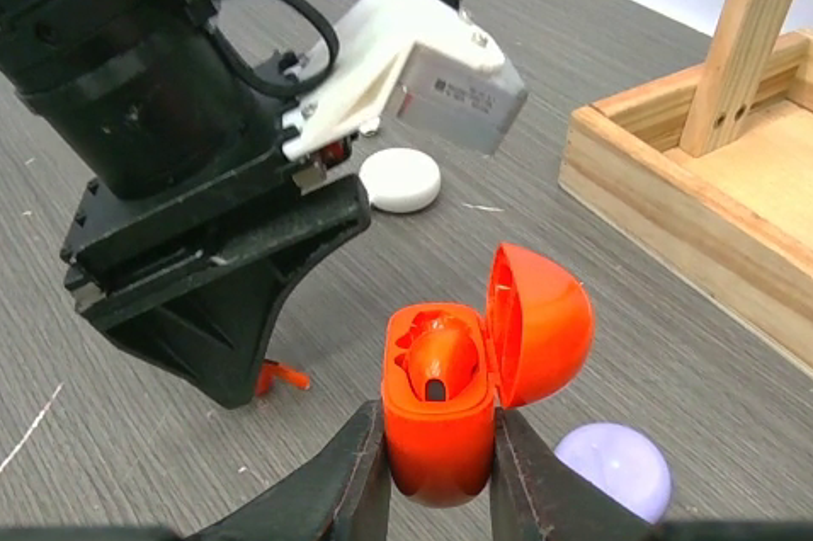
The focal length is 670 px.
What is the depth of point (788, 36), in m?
0.471
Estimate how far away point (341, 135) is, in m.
0.193
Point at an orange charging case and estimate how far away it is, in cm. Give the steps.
Position in the image: (453, 358)
Endpoints: (389, 460), (553, 262)
Size in pixels = √((553 - 389)² + (460 - 262)²) = 257 px
Actual size ≈ 4.7 cm
Distance from the camera = focal length · actual size / size in pixels = 670 · 4.7 / 257 = 12.3 cm
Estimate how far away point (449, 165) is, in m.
0.435
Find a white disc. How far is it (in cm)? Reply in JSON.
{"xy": [400, 177], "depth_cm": 39.6}
